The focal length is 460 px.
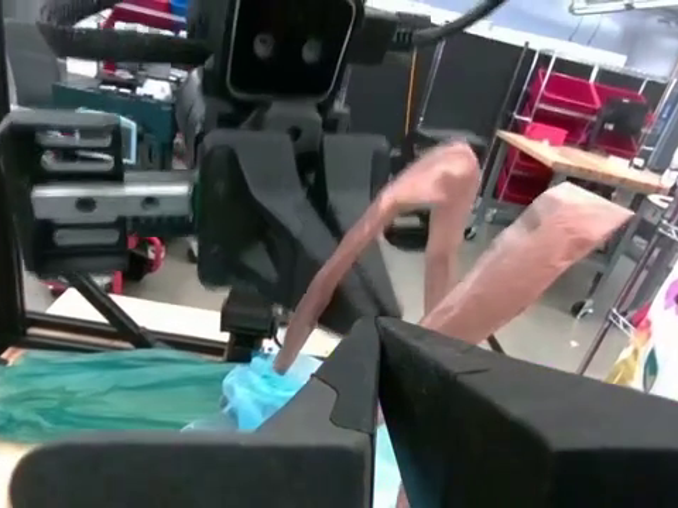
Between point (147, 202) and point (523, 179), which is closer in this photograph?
point (147, 202)

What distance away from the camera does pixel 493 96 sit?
178.93 inches

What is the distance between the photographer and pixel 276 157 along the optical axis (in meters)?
0.152

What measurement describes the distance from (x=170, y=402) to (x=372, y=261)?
0.565 metres

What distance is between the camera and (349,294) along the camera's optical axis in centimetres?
12.9

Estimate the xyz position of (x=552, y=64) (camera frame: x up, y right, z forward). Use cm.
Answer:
(179.0, 201.4, 431.2)

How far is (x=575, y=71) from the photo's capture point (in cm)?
429.7

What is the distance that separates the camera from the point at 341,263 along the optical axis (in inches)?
5.16

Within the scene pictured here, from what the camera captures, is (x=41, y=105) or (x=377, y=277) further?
(x=41, y=105)

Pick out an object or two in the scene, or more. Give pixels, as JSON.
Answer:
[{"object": "blue bag", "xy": [260, 388]}, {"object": "pink drawstring strip", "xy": [431, 302]}]

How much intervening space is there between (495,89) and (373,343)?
4966mm

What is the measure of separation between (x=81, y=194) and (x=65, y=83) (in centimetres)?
269.3

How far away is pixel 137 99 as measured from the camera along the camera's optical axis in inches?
88.81

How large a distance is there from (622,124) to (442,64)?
5.514 feet

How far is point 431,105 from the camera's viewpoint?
15.033ft

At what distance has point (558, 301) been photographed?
133.49 inches

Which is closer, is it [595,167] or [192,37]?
[192,37]

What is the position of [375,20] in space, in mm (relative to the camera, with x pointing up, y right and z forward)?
(91, 14, 177)
